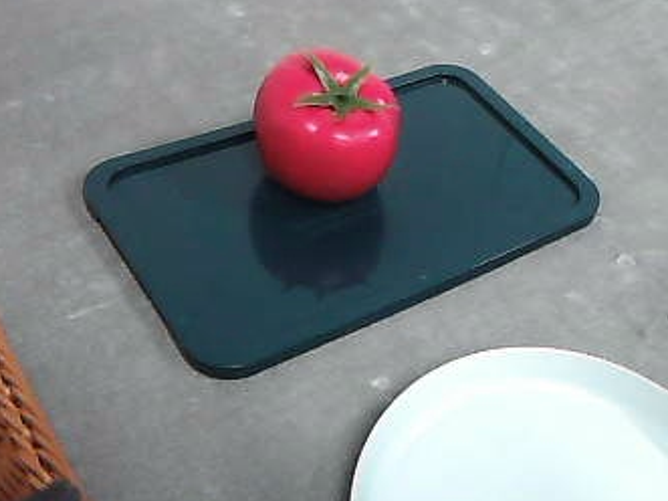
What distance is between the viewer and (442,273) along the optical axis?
19.30 inches

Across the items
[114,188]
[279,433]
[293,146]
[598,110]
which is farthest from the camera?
[598,110]

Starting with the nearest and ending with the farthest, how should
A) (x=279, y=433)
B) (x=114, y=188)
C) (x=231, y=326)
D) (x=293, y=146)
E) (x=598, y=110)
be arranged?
(x=279, y=433) < (x=231, y=326) < (x=293, y=146) < (x=114, y=188) < (x=598, y=110)

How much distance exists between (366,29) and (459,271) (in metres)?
0.242

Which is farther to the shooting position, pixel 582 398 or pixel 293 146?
pixel 293 146

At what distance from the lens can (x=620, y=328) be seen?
0.481 metres

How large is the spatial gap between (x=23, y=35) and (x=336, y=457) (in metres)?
0.366

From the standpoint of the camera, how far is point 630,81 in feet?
2.112

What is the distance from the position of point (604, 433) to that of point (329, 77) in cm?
23.2

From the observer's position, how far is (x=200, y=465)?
0.408m

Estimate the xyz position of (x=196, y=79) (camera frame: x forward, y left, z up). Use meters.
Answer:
(0.602, 0.087, 0.109)

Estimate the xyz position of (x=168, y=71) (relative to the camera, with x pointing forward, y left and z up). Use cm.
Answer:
(60.6, 10.5, 11.4)

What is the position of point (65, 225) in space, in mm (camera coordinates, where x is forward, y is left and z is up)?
(504, 141, 13)

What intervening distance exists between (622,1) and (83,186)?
44.9 centimetres

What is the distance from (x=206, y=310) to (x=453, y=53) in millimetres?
291

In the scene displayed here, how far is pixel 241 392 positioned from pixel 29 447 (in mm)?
119

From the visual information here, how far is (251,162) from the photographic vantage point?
54.7 centimetres

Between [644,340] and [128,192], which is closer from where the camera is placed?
[644,340]

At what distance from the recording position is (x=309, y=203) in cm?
52.6

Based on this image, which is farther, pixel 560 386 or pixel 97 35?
pixel 97 35

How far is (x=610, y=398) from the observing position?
436 millimetres

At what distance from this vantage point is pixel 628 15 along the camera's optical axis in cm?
70.6

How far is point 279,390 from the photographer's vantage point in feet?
1.440
